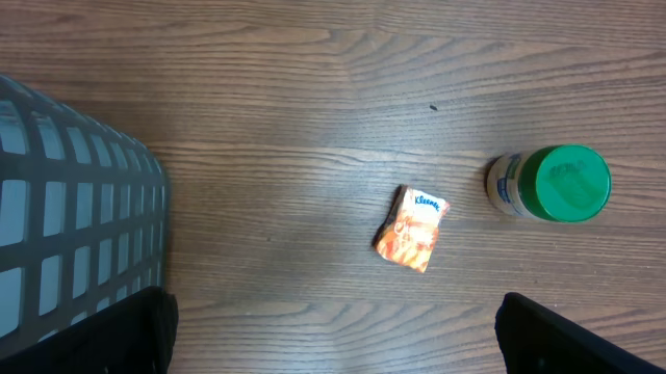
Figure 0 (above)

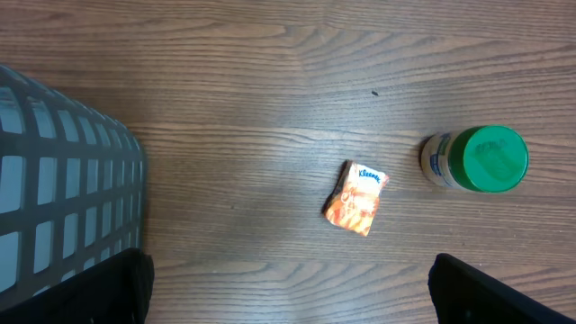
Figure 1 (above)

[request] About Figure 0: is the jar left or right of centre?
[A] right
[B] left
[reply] A
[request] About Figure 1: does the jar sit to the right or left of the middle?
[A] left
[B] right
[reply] B
